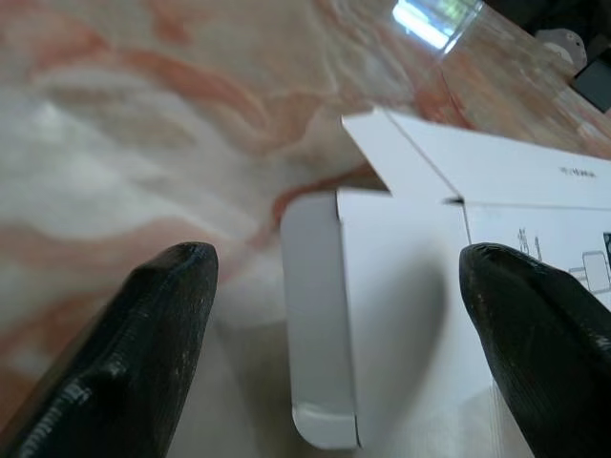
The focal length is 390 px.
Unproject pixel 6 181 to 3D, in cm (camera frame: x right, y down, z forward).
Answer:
(-8.2, -1.2, 10.5)

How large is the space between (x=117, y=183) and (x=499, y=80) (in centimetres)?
40.2

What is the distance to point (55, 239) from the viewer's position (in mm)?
102

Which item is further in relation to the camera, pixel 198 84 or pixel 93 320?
pixel 198 84

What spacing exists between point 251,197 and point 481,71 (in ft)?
1.142

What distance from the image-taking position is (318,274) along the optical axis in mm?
90

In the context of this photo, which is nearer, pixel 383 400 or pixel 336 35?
pixel 383 400

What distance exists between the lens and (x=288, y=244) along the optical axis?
9.3 cm

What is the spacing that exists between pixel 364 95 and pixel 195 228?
154 mm

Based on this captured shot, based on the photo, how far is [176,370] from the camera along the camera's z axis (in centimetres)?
7.5

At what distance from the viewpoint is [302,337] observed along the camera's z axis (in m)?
0.091

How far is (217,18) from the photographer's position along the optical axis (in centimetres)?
21.5

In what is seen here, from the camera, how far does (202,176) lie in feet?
0.452

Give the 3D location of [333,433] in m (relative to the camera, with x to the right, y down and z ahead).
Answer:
(0.006, 0.046, 0.086)

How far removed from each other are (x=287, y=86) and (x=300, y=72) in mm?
21

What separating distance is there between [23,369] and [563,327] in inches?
4.15

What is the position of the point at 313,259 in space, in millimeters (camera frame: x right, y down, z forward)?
(1, 8, 91)

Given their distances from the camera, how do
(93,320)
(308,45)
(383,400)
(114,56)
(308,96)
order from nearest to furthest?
(93,320)
(383,400)
(114,56)
(308,96)
(308,45)

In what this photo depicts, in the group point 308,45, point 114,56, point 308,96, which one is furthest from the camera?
point 308,45

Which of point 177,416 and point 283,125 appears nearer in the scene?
point 177,416

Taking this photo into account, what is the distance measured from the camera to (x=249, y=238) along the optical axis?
13.0 cm

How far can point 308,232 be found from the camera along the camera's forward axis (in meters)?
0.092
